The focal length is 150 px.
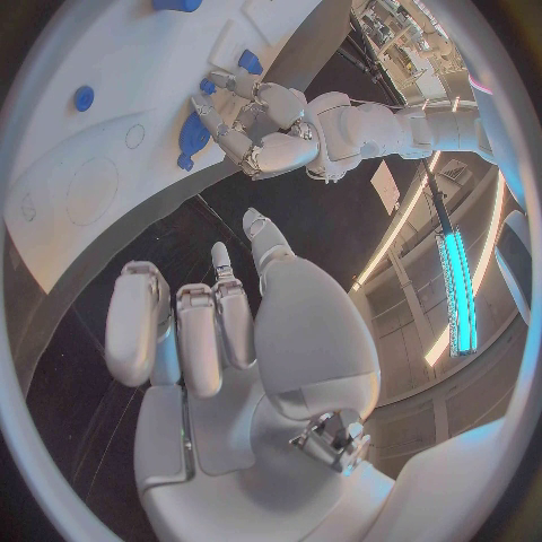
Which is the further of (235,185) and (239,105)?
(235,185)

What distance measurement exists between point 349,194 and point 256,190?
58.9 cm

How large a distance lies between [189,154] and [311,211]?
824 millimetres

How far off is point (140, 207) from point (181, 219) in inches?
28.18

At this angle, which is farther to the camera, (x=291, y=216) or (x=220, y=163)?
(x=291, y=216)

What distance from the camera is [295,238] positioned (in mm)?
962

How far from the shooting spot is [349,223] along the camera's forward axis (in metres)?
0.903

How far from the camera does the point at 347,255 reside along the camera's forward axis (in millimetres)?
983

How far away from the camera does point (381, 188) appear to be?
81.7 cm

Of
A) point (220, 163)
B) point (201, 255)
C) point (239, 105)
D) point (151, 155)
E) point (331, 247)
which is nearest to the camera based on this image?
point (151, 155)

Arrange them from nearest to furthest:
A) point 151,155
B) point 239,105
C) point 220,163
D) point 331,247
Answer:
point 151,155 < point 239,105 < point 220,163 < point 331,247

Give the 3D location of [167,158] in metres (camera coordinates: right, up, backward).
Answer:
(-0.140, 0.128, -0.169)

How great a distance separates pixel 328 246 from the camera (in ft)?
3.178

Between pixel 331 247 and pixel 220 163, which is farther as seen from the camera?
pixel 331 247

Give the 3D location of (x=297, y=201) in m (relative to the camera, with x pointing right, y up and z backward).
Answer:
(0.191, 0.330, -0.868)

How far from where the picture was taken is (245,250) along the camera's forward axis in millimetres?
922

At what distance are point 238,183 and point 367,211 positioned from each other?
0.860 m

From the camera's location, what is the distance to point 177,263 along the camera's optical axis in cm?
69.0

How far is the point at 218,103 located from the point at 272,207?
2.405ft

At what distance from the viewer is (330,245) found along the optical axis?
964mm

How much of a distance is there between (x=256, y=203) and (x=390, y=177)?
3.156ft

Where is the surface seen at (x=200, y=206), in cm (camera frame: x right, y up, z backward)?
(-42.9, 33.8, -91.6)

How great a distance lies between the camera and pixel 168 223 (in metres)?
0.743
